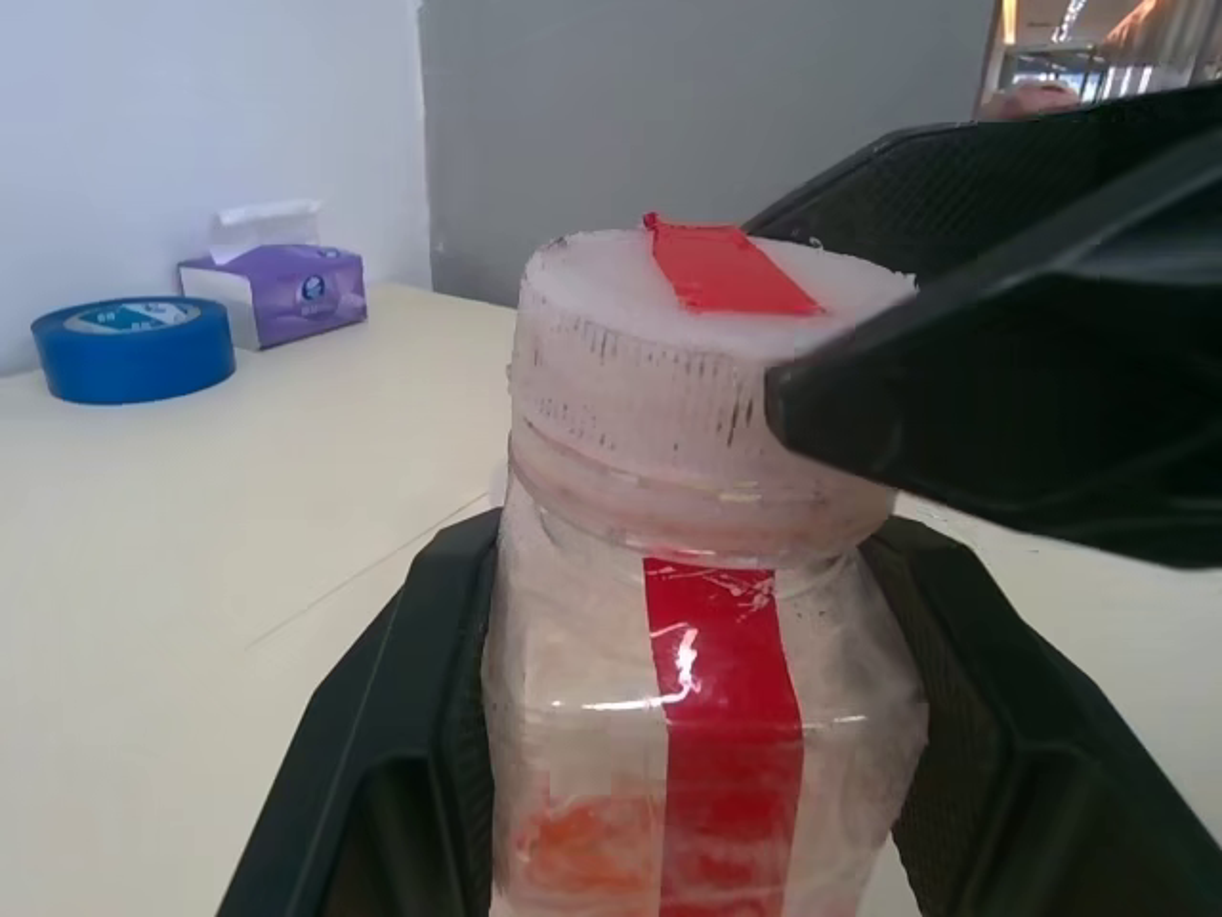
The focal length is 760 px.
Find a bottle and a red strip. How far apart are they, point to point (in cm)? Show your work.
Bottle: pixel (707, 705), depth: about 6.0 cm
Red strip: pixel (715, 629), depth: about 6.5 cm
Gap across the image: about 0.5 cm
Depth gap = 6.5 - 6.0 = 0.5 cm
Total distance = sqrt(gap across the image^2 + depth gap^2) = sqrt(0.5^2 + 0.5^2) = 0.7 cm
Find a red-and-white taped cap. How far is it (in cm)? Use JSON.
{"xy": [642, 440], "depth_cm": 6.0}
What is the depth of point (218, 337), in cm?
53.2
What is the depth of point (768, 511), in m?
0.062
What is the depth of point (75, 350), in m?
0.477
